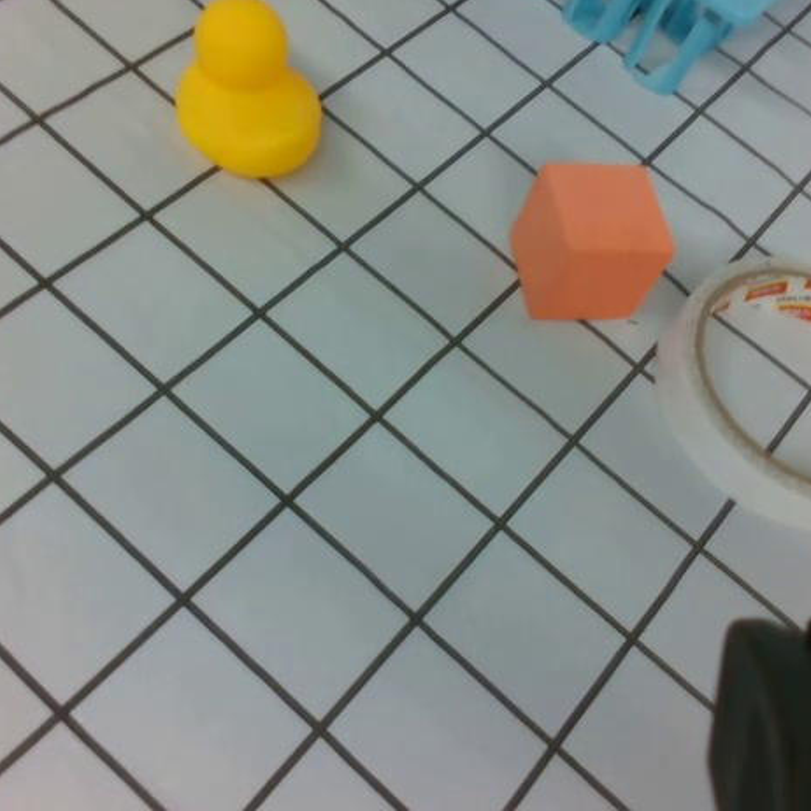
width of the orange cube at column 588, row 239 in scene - 5.4 cm
